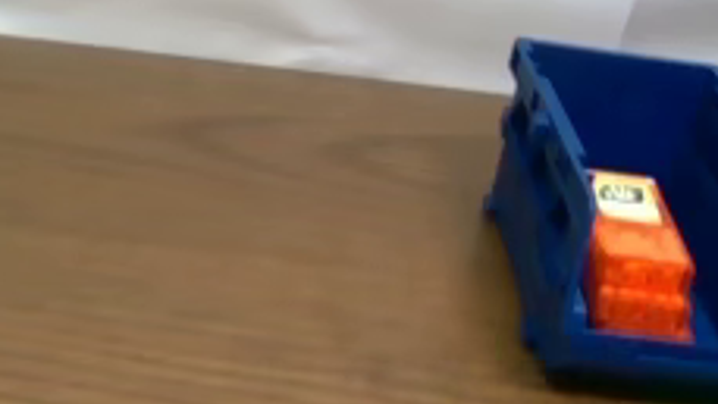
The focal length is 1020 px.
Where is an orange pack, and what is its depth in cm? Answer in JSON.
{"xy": [638, 258], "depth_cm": 39.4}
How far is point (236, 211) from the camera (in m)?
0.475
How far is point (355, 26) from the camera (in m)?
0.610
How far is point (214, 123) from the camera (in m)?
0.551
